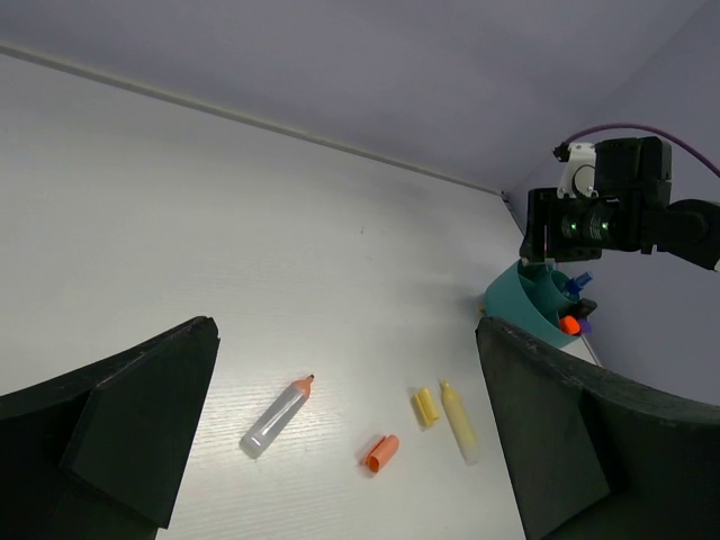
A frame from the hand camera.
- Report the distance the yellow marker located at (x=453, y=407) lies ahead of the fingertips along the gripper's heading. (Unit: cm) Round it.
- Close to 14 centimetres.
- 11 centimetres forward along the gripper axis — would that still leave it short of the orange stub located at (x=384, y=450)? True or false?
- false
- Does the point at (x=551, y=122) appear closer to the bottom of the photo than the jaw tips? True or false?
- False.
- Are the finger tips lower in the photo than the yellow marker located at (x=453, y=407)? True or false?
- False.
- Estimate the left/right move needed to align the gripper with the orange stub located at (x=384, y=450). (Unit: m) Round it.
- Roughly 0.03 metres to the right for the orange stub located at (x=384, y=450).
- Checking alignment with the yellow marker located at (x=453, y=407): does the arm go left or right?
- The answer is right.
